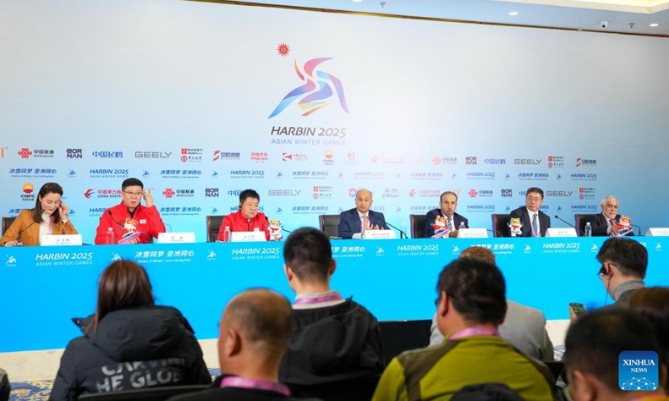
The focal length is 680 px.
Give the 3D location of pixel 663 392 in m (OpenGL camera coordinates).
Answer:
(0.60, -0.35, -1.24)

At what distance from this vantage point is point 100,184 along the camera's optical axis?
21.9ft

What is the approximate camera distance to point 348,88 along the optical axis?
7.50m

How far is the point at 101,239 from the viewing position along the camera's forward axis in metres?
5.22

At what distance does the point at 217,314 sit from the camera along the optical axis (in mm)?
4491

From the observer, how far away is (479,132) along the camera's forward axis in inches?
313

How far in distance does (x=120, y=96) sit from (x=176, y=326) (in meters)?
5.34

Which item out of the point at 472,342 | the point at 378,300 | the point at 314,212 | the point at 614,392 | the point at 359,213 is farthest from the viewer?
the point at 314,212

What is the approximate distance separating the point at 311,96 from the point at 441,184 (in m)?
1.81

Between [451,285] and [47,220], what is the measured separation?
4333 mm

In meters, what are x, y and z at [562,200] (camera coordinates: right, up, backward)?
(2.74, 0.00, -8.19)

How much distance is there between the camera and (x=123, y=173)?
676 centimetres

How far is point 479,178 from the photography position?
7945mm

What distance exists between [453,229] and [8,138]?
4.24 metres

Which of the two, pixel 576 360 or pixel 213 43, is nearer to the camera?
pixel 576 360

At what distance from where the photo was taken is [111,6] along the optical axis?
6746mm

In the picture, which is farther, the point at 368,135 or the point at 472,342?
the point at 368,135

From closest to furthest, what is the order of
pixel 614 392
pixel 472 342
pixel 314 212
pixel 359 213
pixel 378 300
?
pixel 614 392
pixel 472 342
pixel 378 300
pixel 359 213
pixel 314 212

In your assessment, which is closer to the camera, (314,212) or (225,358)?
(225,358)

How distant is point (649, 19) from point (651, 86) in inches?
38.5

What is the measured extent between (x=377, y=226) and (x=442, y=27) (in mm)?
2956

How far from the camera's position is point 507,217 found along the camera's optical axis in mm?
6425

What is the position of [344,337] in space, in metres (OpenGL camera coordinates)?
(0.03, -0.39, -1.94)
